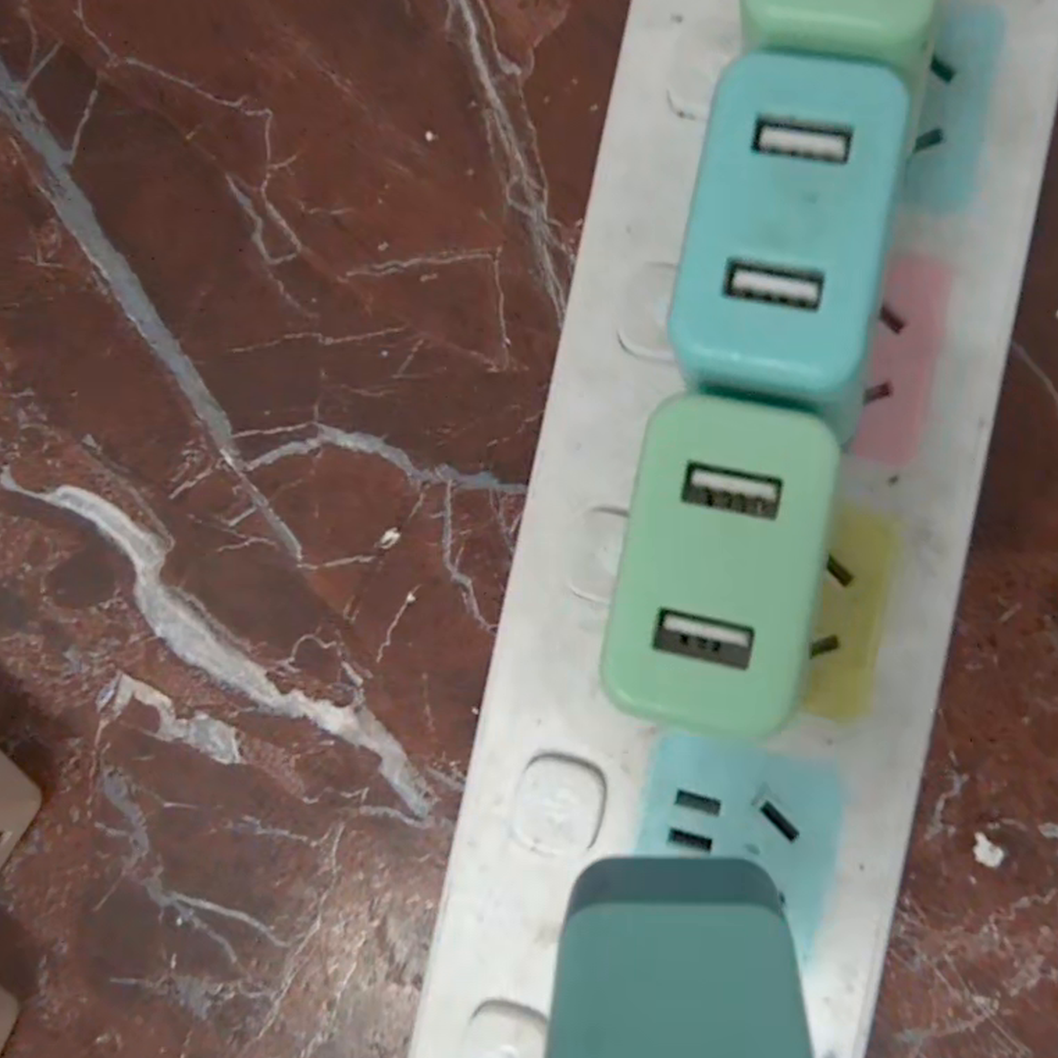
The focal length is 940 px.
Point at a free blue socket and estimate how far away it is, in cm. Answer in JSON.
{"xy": [740, 804], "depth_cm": 16.3}
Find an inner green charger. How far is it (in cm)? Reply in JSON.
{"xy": [716, 567], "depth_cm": 12.0}
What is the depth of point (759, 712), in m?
0.12
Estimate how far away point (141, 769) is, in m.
0.21
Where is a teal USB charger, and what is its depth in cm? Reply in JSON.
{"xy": [668, 991], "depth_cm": 9.4}
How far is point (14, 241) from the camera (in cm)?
22.4
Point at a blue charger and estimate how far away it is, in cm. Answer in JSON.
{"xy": [788, 227], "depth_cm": 12.0}
